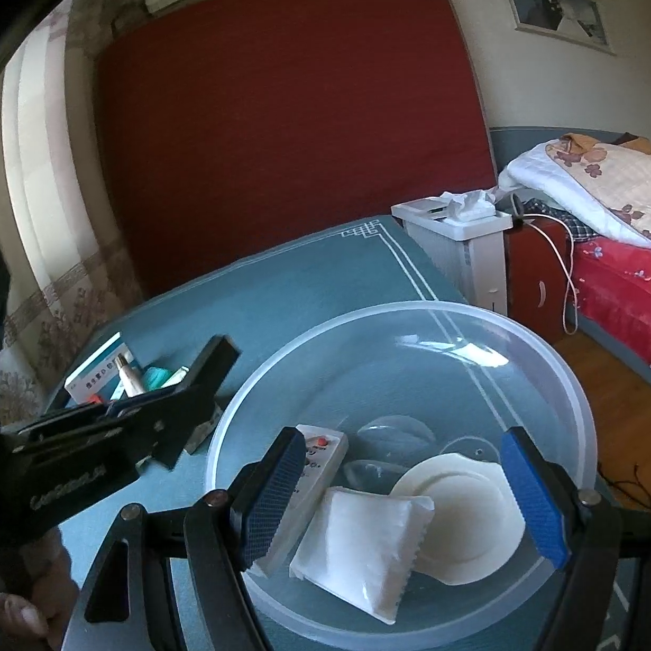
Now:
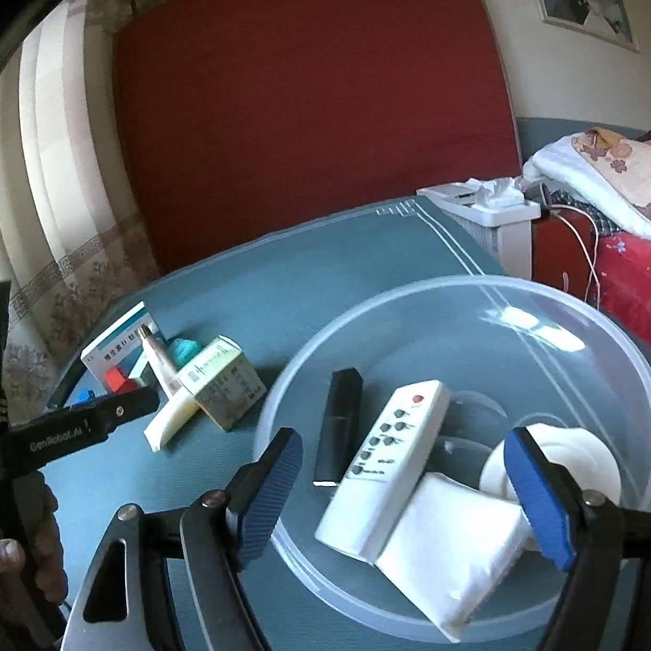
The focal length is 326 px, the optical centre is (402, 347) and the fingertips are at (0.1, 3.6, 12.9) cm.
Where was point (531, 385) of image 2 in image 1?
[467, 408]
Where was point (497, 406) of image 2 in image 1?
[427, 431]
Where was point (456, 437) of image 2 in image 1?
[385, 461]
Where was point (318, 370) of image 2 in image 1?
[265, 397]
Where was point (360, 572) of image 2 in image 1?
[293, 586]
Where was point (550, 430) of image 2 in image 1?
[460, 460]
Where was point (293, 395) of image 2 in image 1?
[239, 422]
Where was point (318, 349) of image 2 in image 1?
[264, 377]
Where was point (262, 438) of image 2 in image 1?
[211, 464]
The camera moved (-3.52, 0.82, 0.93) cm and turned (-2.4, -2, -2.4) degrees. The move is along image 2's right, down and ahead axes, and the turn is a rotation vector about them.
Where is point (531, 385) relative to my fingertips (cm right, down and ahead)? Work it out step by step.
Same point in image 1: (467, 408)
Lens distortion: too large to triangulate
Depth ~ 19.9 cm
Right of the camera ~ 8.4 cm
Down from the camera ~ 2.5 cm
Offset = (right, down, depth) - fingertips = (8.4, 2.5, 19.9) - (0.1, 3.6, 12.9) = (8.3, -1.1, 7.0) cm
Would the fingertips close on that exact spot? no
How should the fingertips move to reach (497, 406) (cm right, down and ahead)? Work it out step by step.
Same point in image 1: (427, 431)
Lens distortion: small
Corrected for the turn = (427, 431) rotated by (2.4, 2, 2.4) degrees = (435, 418)
Disparity in x = 435 - 497 = -62 px
Pixels from centre = 435 - 402 = 33 px
Depth = (focal length * move right - pixels from centre * move ahead) / disparity = (326 * (-3.52) - 33 * 0.93) / (-62) = (-1147.52 - 30.69) / (-62) = -1178.21 / (-62) = 19.0 cm
Right of the camera ~ 5.8 cm
Down from the camera ~ 3.6 cm
Offset = (right, down, depth) - fingertips = (5.8, 3.6, 19.0) - (0.1, 3.6, 12.9) = (5.7, 0.0, 6.1) cm
Would the fingertips close on that exact spot? no
